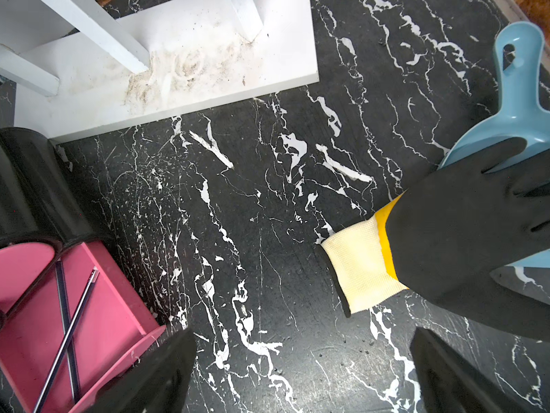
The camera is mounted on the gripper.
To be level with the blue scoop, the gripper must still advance 17.7 centimeters.
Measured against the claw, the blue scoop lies right.
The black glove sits 19.3 centimeters from the gripper's fingertips.
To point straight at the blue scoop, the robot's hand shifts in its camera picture up.
